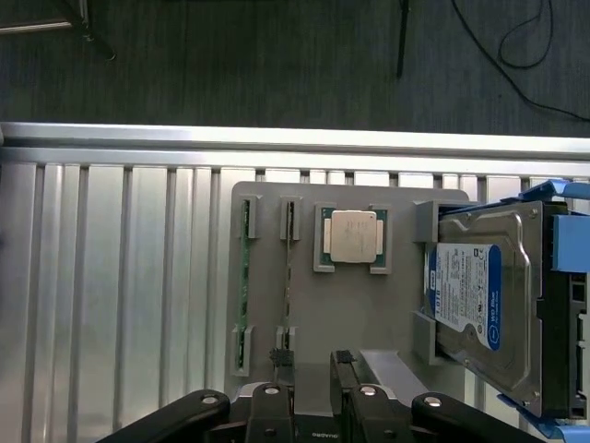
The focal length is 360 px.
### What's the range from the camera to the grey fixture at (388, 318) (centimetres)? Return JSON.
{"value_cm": 31.2}

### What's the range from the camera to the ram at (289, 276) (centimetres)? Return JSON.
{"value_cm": 31.0}

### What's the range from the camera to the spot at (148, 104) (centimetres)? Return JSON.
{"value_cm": 117.7}

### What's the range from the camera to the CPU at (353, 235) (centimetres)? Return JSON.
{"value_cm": 30.1}

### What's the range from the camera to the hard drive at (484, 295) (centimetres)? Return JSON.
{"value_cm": 21.2}

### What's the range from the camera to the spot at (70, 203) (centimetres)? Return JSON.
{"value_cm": 32.3}

